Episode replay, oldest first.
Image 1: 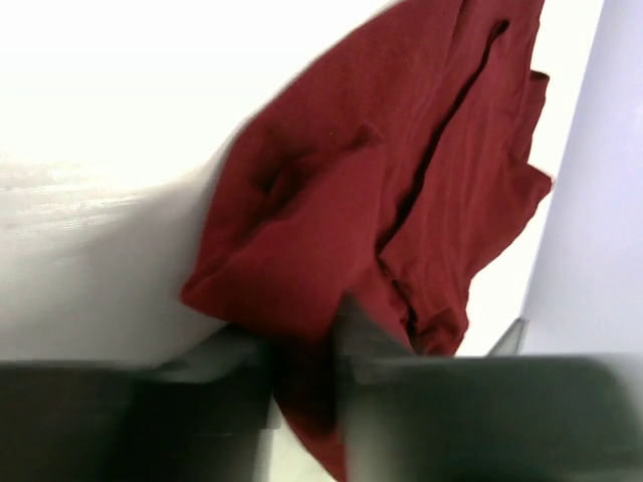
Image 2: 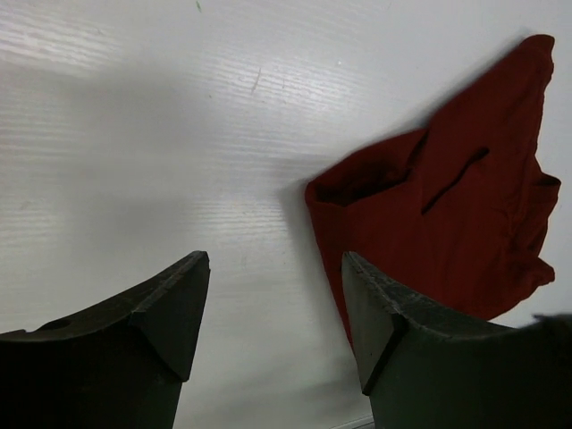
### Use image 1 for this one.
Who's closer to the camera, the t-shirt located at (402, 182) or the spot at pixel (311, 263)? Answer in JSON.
{"answer": "spot at pixel (311, 263)"}

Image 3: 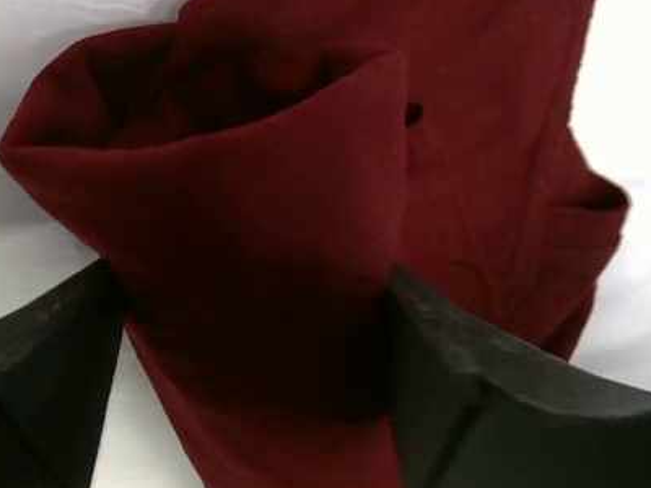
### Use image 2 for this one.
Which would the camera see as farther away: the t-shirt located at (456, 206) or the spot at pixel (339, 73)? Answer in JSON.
{"answer": "t-shirt located at (456, 206)"}

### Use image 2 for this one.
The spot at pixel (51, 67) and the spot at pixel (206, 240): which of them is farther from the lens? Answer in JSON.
{"answer": "spot at pixel (206, 240)"}

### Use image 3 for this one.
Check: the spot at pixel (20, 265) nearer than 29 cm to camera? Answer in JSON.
{"answer": true}

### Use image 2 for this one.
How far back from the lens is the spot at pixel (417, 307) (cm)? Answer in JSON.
{"answer_cm": 8}

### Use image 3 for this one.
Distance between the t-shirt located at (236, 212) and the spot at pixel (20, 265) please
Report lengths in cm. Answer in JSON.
{"answer_cm": 8}

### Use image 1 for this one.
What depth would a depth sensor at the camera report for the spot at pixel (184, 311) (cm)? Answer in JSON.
{"answer_cm": 13}

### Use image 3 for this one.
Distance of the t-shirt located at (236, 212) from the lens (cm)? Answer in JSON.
{"answer_cm": 11}

